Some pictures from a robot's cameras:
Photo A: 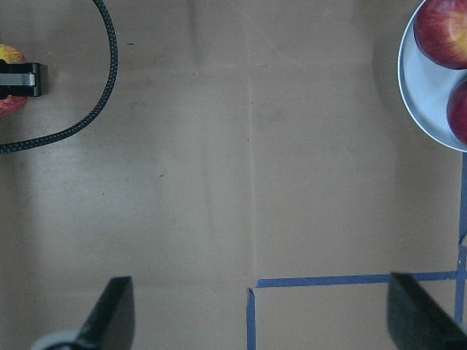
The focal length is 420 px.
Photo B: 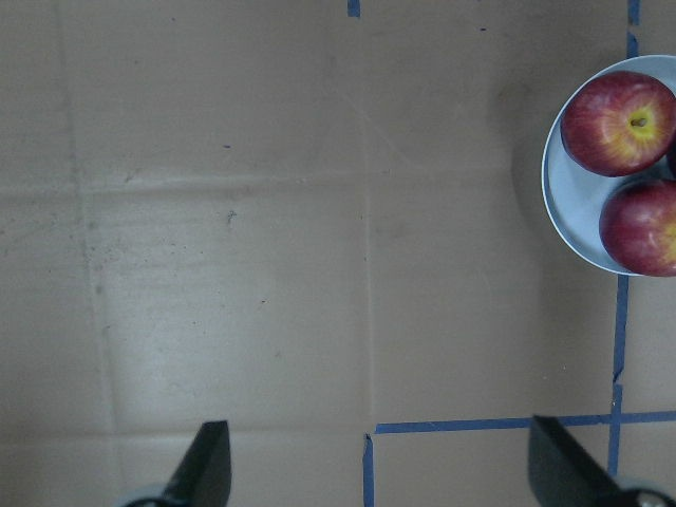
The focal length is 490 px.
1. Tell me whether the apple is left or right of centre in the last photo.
right
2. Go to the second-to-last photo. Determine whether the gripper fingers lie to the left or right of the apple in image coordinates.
left
